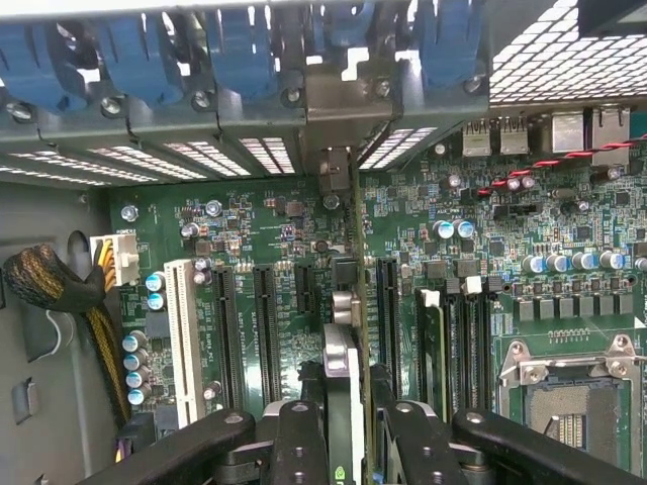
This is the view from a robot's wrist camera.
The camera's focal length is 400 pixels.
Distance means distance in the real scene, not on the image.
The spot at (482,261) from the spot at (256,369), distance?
5.1 inches or so.
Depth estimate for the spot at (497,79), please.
Roughly 5.3 inches.
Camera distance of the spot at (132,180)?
Looks like 6.9 inches.
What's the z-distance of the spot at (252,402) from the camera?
The depth is 8.1 inches.
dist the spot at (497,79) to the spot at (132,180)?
They're about 6.0 inches apart.
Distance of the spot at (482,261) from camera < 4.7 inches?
Nope.
